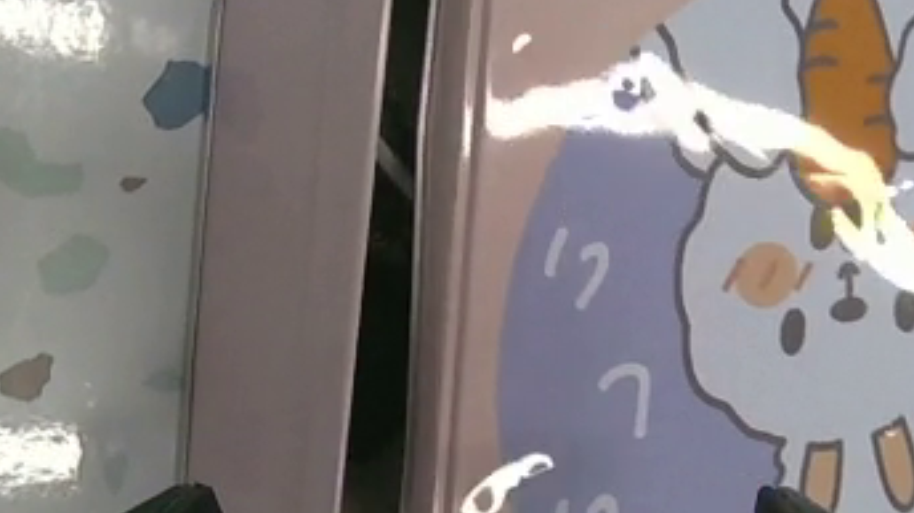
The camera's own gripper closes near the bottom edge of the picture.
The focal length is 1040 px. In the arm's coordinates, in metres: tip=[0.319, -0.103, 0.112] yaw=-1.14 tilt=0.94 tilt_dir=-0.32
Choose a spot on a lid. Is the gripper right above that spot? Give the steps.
Lid: at (774, 160)
Where the gripper would land: (258, 412)
Gap right in the picture ≈ 0.088 m
Gap up in the picture ≈ 0.046 m
Picture right, in the arm's axes = (cos(yaw), sin(yaw)) = (cos(-1.14), sin(-1.14)) = (0.418, -0.909)
Picture up, in the arm's axes = (-sin(yaw), cos(yaw)) = (0.909, 0.418)
Move = gap right · picture right + gap up · picture up = 0.088 · (0.418, -0.909) + 0.046 · (0.909, 0.418) = (0.079, -0.061) m
New position = tip + move = (0.319, -0.103) + (0.079, -0.061) = (0.398, -0.164) m
Distance to move = √(0.079² + (-0.061)²) = 0.100 m
Lined up (within 0.02 m)? 0.100 ≥ 0.02, so no
